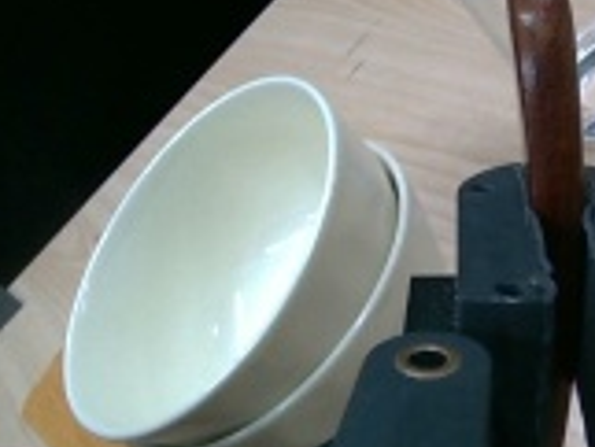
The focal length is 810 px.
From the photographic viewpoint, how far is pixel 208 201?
0.304 m

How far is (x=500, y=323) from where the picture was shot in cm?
7.4

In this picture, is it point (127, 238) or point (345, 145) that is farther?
point (127, 238)

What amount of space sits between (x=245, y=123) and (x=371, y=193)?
0.240 feet

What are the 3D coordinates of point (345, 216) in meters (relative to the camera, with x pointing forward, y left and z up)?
(0.218, -0.014, 0.002)

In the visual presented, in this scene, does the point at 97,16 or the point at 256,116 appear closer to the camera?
the point at 256,116

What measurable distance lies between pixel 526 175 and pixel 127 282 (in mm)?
226

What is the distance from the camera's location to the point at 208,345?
0.297 m

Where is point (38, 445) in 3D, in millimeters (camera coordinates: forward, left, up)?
(423, 118, -105)

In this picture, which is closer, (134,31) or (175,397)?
(175,397)

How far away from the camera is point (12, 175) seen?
117.4 cm

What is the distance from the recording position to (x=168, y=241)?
30.5 cm

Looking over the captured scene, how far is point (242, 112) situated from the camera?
0.934ft

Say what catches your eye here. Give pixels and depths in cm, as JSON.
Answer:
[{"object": "dark wooden spoon", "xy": [545, 86], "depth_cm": 8.4}]

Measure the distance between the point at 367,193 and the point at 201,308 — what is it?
0.098 metres

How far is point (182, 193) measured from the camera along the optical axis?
0.304 metres

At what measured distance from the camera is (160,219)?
0.305 metres

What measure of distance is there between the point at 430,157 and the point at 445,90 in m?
0.046
